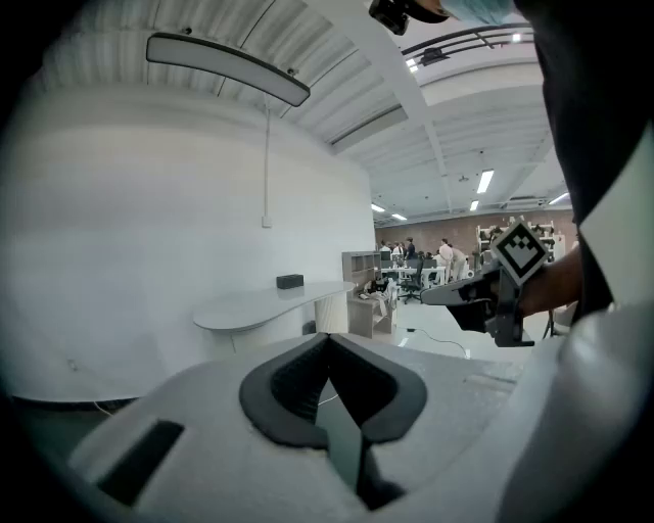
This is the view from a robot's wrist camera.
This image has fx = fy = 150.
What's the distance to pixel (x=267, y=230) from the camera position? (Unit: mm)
~1298 mm
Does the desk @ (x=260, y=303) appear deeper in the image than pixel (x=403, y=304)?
no
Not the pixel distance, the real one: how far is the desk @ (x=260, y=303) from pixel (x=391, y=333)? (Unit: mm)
~2188 mm
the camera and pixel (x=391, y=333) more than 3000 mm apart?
no
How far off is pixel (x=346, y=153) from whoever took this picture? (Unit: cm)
~206.2 cm
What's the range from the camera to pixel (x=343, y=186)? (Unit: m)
~2.167 m
